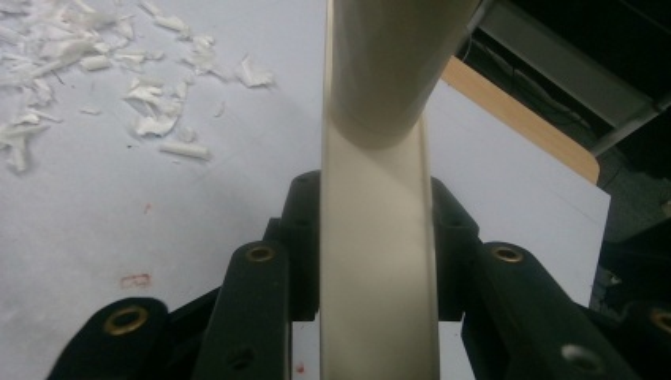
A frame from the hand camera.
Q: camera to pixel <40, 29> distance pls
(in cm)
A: 25.8
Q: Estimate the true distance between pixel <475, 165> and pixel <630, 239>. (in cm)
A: 115.6
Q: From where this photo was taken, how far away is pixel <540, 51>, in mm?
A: 1396
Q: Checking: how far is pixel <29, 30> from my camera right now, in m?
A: 0.254
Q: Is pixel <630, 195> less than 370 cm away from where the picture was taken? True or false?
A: true
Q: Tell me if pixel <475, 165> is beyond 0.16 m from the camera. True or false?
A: true
